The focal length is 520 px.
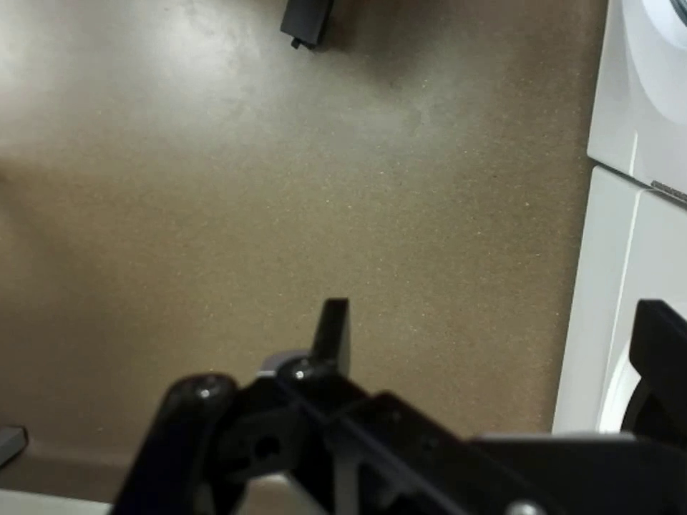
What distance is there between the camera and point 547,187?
931 millimetres

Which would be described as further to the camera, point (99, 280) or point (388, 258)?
point (99, 280)

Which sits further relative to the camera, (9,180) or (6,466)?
(6,466)

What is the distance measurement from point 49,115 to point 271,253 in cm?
51.5

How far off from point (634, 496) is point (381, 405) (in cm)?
4.3

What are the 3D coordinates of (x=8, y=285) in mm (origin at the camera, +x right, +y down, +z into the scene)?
(-739, 63, 1240)

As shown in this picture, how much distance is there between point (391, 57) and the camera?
92.9 cm

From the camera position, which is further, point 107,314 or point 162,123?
point 107,314

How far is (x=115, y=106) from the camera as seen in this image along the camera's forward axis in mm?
1065

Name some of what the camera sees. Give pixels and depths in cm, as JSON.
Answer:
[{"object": "washing machine", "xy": [612, 139], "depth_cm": 77.2}]

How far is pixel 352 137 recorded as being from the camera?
3.225 ft

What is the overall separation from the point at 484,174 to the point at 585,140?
18.4 centimetres

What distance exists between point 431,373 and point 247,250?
45.7 centimetres

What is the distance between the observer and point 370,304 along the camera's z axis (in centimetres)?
107.2

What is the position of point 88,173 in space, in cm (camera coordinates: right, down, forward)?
(-51.3, -17.0, 111.8)

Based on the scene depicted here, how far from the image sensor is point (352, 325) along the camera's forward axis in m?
1.095

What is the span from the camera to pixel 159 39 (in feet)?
3.314

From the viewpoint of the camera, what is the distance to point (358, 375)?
1.127 metres
